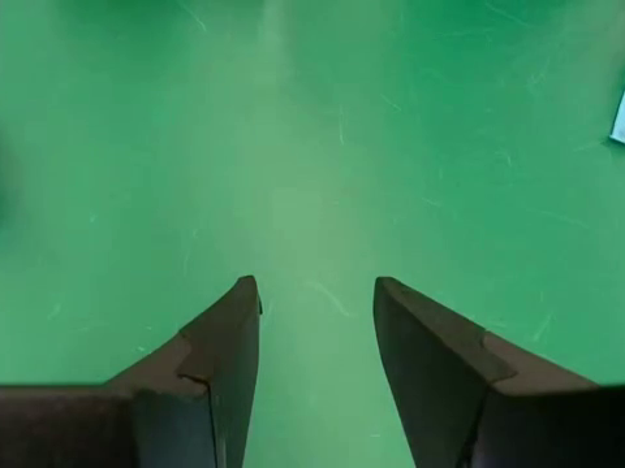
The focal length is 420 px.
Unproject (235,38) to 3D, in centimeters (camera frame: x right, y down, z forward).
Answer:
(-7.2, -18.2, 38.3)

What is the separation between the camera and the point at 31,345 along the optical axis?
0.289 metres

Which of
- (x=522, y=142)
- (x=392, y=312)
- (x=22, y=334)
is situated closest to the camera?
(x=392, y=312)

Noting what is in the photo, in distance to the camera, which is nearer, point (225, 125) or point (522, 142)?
point (225, 125)

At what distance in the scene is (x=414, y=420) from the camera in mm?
85

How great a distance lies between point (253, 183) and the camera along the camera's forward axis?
0.352 meters

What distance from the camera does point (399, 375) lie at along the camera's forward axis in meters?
0.091

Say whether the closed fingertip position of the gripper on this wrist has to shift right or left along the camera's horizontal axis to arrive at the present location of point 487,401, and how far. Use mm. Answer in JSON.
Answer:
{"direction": "right", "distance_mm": 24}

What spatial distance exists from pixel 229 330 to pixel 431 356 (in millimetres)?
36

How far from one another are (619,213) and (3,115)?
55.2cm

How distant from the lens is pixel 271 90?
377 millimetres

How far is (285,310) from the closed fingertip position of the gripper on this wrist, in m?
0.227

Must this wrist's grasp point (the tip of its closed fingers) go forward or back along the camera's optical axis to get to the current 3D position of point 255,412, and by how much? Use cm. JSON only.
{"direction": "forward", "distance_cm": 20.0}

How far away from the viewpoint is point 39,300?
29.7cm

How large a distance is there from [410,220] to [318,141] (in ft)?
0.347

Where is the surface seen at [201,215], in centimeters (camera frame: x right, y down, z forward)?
(-9.1, -1.5, 33.7)

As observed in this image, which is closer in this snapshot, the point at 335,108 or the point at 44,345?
the point at 44,345

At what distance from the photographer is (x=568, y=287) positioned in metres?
0.384

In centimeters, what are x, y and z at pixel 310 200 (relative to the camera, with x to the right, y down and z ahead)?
(-0.3, -2.8, 35.8)

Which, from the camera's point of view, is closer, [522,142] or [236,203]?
[236,203]

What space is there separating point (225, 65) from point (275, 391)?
11.13 inches

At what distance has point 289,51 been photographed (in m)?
0.390

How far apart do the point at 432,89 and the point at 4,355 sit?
0.423m

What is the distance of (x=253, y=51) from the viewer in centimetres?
38.3

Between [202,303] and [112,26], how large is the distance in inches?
10.41

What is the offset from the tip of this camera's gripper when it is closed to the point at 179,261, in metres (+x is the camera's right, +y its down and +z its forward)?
(-0.106, 0.004, 0.215)

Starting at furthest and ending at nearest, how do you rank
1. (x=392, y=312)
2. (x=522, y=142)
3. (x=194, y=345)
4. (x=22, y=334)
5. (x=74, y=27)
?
(x=522, y=142) → (x=74, y=27) → (x=22, y=334) → (x=392, y=312) → (x=194, y=345)
